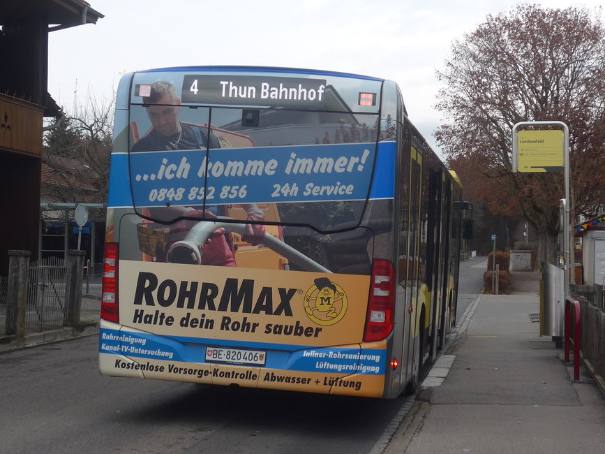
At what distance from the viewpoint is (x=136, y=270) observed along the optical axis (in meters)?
7.88

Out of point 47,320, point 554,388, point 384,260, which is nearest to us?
point 384,260

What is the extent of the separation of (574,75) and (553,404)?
1391 inches

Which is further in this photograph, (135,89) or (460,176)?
(460,176)

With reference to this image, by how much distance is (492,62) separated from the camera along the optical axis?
1699 inches

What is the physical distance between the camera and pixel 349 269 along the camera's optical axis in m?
7.53

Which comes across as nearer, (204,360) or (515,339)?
(204,360)

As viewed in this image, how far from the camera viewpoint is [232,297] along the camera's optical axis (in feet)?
25.3

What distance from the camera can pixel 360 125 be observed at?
7.59 meters

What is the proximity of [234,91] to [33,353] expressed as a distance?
7647 millimetres

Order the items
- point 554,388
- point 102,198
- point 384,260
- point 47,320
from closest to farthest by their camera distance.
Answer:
1. point 384,260
2. point 554,388
3. point 47,320
4. point 102,198

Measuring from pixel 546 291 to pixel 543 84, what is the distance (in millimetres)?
27978

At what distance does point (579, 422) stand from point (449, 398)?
1.76 metres

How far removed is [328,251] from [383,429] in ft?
6.54

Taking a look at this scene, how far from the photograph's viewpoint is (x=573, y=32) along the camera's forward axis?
42.2 meters

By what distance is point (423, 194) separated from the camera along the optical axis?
9.71 meters

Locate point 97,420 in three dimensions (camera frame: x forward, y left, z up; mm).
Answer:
(8256, 1866, -1755)

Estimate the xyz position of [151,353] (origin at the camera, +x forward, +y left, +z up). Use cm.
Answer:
(783, 130, -109)

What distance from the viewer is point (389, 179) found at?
24.6ft

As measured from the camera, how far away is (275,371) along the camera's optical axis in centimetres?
765

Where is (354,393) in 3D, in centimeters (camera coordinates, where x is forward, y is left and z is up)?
(752, -43, -137)

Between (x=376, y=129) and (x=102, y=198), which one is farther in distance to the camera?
(x=102, y=198)

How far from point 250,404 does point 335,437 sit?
1650 mm
